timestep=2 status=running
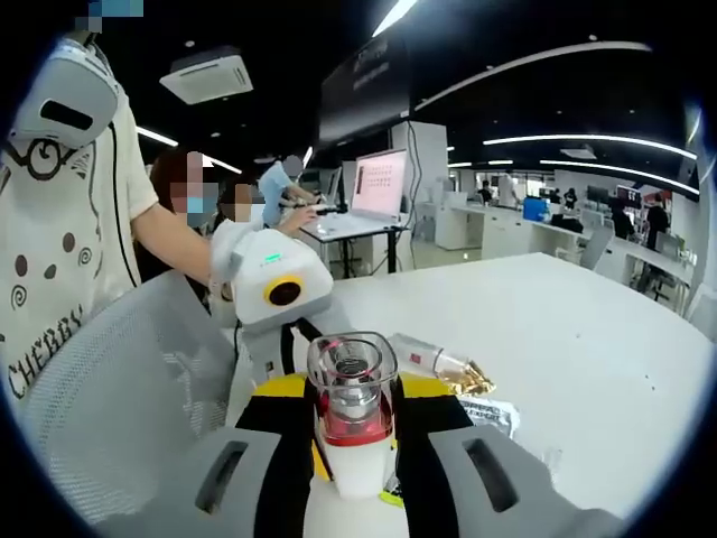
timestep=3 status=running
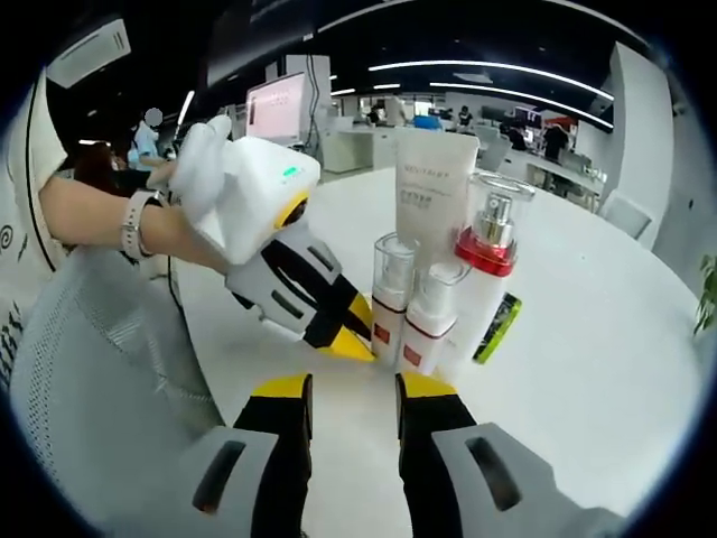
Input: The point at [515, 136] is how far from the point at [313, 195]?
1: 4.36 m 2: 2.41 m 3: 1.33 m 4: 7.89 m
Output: 1
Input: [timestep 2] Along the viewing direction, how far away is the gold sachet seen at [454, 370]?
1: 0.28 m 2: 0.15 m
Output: 1
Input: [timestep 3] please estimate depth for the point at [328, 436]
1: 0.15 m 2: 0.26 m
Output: 1
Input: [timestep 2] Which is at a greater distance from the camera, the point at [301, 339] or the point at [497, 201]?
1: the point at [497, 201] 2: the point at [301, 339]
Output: 1
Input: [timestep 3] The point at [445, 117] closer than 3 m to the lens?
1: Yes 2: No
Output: 2
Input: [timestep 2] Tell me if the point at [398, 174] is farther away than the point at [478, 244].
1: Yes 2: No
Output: 2
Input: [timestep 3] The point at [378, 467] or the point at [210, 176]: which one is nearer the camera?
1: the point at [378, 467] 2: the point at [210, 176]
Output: 2
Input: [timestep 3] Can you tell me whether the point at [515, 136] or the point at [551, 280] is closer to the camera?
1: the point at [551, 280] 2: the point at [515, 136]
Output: 1
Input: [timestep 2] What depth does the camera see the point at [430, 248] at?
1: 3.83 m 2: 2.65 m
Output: 1
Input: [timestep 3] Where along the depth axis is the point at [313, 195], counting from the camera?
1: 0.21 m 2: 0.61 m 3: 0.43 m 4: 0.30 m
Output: 2
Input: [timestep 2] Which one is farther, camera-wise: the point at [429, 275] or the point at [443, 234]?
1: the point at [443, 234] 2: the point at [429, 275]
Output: 1
